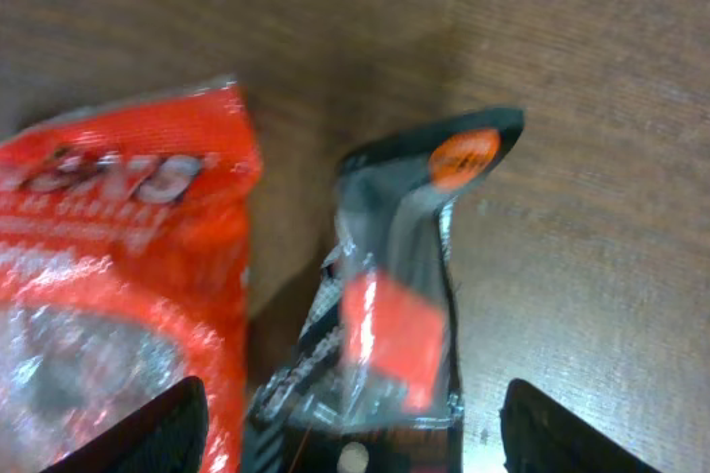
<question>what correction lines the end effector up with the packet at (93, 213)? horizontal and vertical
Roughly is fine.</question>
<answer>Left: 72mm / up: 28mm</answer>
<question>Along the approach vector, what's the offset from the TCP to the packet at (93, 213)? Roughly is fine.</question>
<answer>40mm</answer>
